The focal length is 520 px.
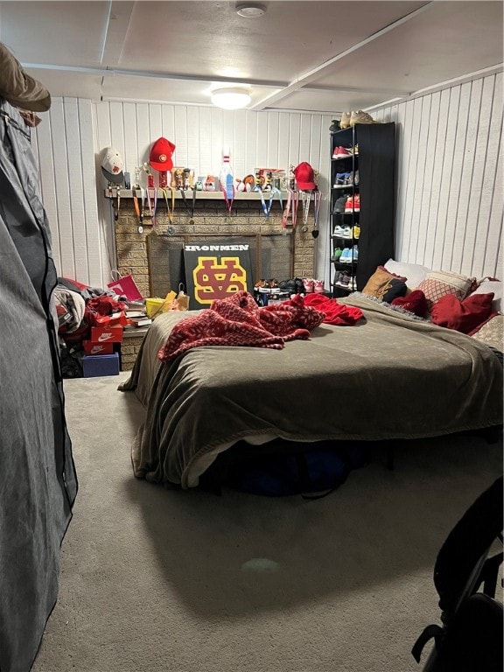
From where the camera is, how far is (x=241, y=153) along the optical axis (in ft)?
18.3

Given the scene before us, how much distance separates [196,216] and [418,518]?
4014 millimetres

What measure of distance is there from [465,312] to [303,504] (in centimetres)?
188

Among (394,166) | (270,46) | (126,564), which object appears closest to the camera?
(126,564)

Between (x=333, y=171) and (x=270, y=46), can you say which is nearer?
(x=270, y=46)

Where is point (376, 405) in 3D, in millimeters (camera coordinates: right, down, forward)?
(635, 354, 2639)

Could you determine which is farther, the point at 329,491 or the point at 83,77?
the point at 83,77

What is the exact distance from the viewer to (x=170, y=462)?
8.38 feet

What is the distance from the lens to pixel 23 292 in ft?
5.71

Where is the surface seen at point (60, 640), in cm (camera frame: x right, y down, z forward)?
(-63, 101, 171)

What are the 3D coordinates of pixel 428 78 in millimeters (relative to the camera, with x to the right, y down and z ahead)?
(1380, -2018, 4055)

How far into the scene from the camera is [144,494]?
2.61 m

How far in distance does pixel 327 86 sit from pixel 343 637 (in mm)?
4115

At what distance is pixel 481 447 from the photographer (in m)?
3.11

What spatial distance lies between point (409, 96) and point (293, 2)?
8.23 ft

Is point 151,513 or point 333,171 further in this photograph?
point 333,171

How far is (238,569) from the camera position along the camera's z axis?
6.77 feet

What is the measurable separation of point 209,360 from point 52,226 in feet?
10.3

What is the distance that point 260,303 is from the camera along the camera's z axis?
551cm

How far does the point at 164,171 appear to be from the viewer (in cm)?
531

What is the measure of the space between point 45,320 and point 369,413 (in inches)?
62.8

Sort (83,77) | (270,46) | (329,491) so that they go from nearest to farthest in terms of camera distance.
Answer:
(329,491)
(270,46)
(83,77)

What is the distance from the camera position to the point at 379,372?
2.66m
